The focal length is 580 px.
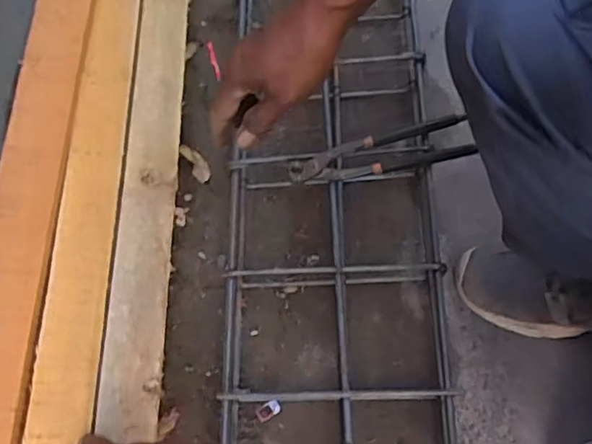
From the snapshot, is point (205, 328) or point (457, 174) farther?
point (457, 174)

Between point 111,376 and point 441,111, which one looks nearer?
point 111,376

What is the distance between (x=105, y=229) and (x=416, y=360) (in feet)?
1.212

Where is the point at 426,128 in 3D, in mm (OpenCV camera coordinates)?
(151, -109, 671)

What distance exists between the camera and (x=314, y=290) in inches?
27.53

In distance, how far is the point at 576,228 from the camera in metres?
0.477

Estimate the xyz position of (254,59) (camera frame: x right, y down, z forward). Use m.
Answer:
(-0.033, -0.129, 0.456)

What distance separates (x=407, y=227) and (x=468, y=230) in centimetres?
7.7

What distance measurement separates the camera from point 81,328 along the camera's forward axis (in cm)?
54.2

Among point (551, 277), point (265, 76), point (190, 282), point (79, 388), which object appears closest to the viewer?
point (265, 76)

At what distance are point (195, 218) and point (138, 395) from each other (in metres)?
0.259

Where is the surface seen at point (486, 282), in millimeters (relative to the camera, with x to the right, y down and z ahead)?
(215, 68, 649)

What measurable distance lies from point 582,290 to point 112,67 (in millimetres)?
575

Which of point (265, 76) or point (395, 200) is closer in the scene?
point (265, 76)

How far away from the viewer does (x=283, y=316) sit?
2.259 feet

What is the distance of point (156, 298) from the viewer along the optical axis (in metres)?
0.568

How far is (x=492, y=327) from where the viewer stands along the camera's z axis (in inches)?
26.73

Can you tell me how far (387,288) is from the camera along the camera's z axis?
688 millimetres

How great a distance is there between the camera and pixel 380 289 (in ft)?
2.256

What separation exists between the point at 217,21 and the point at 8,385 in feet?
1.917

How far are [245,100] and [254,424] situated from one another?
0.361 m

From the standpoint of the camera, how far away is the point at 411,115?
0.799 m

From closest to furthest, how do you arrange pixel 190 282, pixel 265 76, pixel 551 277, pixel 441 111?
1. pixel 265 76
2. pixel 551 277
3. pixel 190 282
4. pixel 441 111
